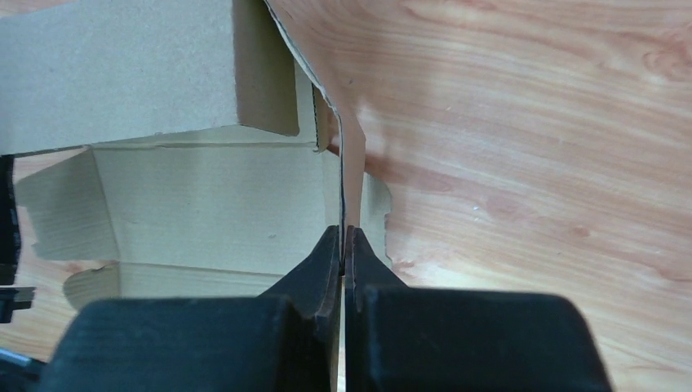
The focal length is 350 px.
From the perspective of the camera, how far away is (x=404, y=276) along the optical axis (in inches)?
9.33

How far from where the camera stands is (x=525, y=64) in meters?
0.19

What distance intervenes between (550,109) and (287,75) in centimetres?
14.6

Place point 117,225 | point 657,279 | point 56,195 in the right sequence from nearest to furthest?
point 657,279
point 56,195
point 117,225

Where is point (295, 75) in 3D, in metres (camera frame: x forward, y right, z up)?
(0.207, -0.028, 0.070)

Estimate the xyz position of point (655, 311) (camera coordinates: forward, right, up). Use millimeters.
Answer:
(216, 195, -73)

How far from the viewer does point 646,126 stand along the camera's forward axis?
0.18 meters

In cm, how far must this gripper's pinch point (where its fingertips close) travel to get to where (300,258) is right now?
10.3

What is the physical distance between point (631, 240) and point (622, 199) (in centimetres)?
2.7

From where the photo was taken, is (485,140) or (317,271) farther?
(485,140)

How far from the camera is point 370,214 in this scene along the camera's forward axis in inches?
8.88

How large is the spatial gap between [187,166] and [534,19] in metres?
0.23

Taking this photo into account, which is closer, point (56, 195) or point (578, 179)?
point (578, 179)

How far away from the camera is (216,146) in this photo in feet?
0.76

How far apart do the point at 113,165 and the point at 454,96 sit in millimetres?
236

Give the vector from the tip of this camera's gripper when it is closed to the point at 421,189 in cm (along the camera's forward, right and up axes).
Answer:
(6.7, 5.5, 2.0)

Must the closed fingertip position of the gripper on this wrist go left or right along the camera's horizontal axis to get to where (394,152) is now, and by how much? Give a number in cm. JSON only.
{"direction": "right", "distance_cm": 3.7}

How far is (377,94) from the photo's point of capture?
0.20 meters

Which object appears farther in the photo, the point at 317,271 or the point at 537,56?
the point at 537,56

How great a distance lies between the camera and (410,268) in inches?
9.23

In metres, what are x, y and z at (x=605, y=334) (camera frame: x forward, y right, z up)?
(0.226, 0.172, -0.092)

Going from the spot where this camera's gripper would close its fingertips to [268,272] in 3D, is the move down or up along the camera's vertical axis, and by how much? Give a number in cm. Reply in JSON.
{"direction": "down", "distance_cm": 3.9}

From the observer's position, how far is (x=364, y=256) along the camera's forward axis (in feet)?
0.35

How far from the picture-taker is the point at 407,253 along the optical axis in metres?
0.23

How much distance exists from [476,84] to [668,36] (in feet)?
0.30

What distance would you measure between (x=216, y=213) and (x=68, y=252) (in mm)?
116

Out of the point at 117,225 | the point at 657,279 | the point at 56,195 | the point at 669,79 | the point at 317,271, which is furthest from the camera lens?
the point at 117,225
